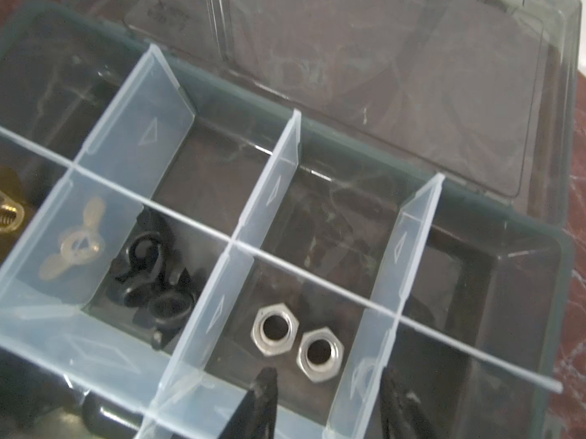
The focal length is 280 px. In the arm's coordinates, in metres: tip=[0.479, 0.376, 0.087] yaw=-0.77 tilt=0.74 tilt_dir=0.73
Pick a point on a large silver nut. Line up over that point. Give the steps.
Large silver nut: at (276, 325)
Spot straight below the gripper: (314, 350)
Offset right in the picture ≈ -0.022 m
Offset up in the picture ≈ 0.012 m
Picture right, in the arm's axes = (cos(yaw), sin(yaw)) = (cos(-0.77), sin(-0.77)) = (0.718, -0.696)
Picture up, in the arm's axes = (-sin(yaw), cos(yaw)) = (0.696, 0.718)
Move = offset right × picture right + offset up × picture up = -0.022 × (0.718, -0.696) + 0.012 × (0.696, 0.718) = (-0.007, 0.024) m
Goal = tip + move = (0.479, 0.376) + (-0.007, 0.024) = (0.472, 0.400) m
Distance to move = √((-0.007)² + 0.024²) = 0.025 m
Lined up before the move (within 0.02 m)? 0.025 ≥ 0.02, so no
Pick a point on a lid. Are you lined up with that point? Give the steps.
Lid: at (433, 60)
Spot straight below the gripper: (314, 350)
Offset right in the picture ≈ 0.087 m
Offset up in the picture ≈ 0.189 m
Picture right, in the arm's axes = (cos(yaw), sin(yaw)) = (cos(-0.77), sin(-0.77)) = (0.718, -0.696)
Picture up, in the arm's axes = (-sin(yaw), cos(yaw)) = (0.696, 0.718)
Move = offset right × picture right + offset up × picture up = 0.087 × (0.718, -0.696) + 0.189 × (0.696, 0.718) = (0.194, 0.075) m
Goal = tip + move = (0.479, 0.376) + (0.194, 0.075) = (0.673, 0.451) m
Distance to move = √(0.194² + 0.075²) = 0.208 m
Lined up (within 0.02 m)? 0.208 ≥ 0.02, so no
